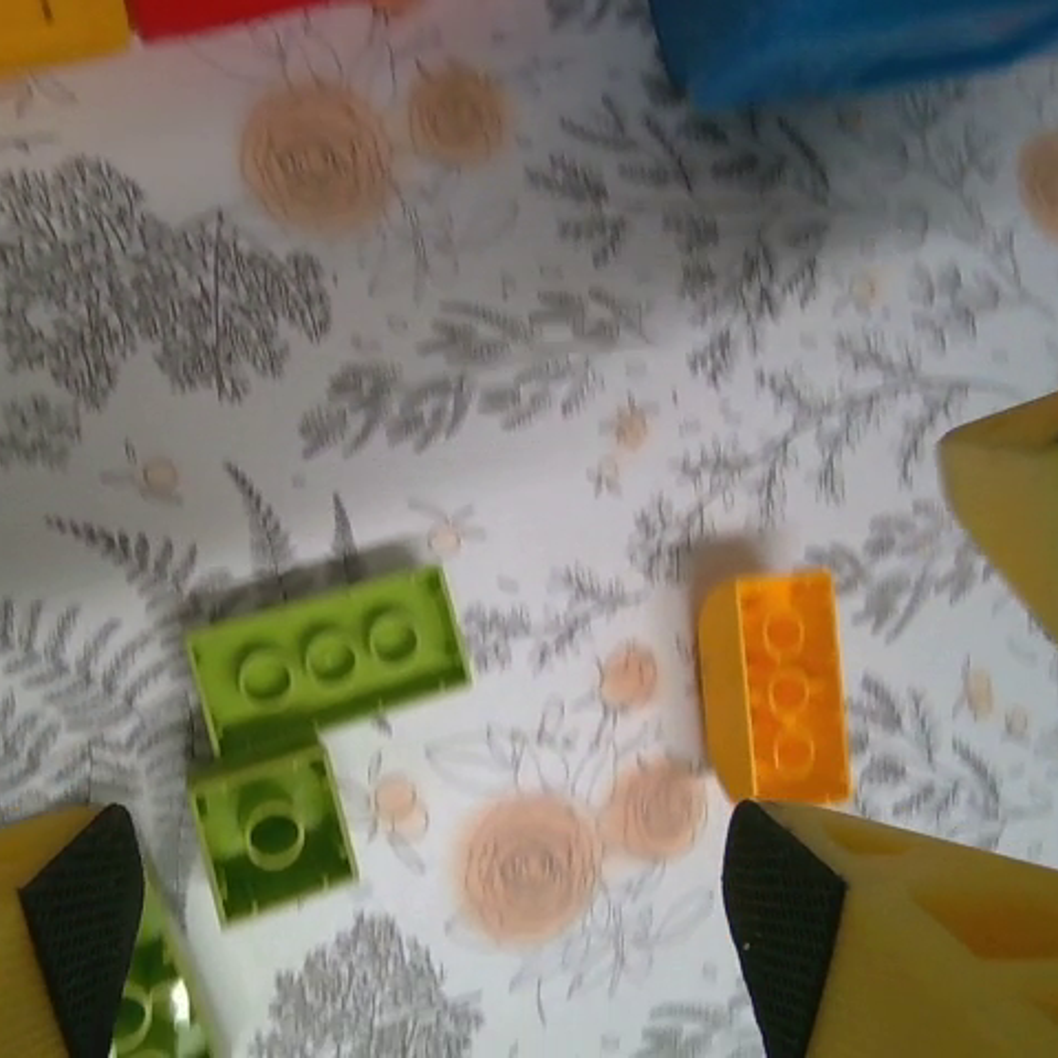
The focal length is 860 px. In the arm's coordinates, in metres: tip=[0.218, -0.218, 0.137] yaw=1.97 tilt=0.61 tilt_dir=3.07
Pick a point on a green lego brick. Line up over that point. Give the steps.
Green lego brick: at (366, 649)
Where the gripper would land: (285, 717)
Gap right in the picture ≈ 0.021 m
Gap up in the picture ≈ 0.015 m
Picture right, in the arm's axes = (cos(yaw), sin(yaw)) = (cos(1.97), sin(1.97)) = (-0.389, 0.921)
Picture up, in the arm's axes = (-sin(yaw), cos(yaw)) = (-0.921, -0.389)
Move = gap right × picture right + gap up × picture up = 0.021 × (-0.389, 0.921) + 0.015 × (-0.921, -0.389) = (-0.022, 0.014) m
Goal = tip + move = (0.218, -0.218) + (-0.022, 0.014) = (0.196, -0.204) m
Length of the move = √((-0.022)² + 0.014²) = 0.026 m
Lined up before the move (within 0.02 m)? 0.026 ≥ 0.02, so no
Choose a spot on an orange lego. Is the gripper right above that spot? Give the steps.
Orange lego: at (768, 638)
Where the gripper would land: (285, 717)
Gap right in the picture ≈ 0.127 m
Gap up in the picture ≈ 0.016 m
Picture right, in the arm's axes = (cos(yaw), sin(yaw)) = (cos(1.97), sin(1.97)) = (-0.389, 0.921)
Picture up, in the arm's axes = (-sin(yaw), cos(yaw)) = (-0.921, -0.389)
Move = gap right × picture right + gap up × picture up = 0.127 × (-0.389, 0.921) + 0.016 × (-0.921, -0.389) = (-0.064, 0.111) m
Goal = tip + move = (0.218, -0.218) + (-0.064, 0.111) = (0.154, -0.107) m
Length of the move = √((-0.064)² + 0.111²) = 0.128 m
Lined up (within 0.02 m)? 0.128 ≥ 0.02, so no
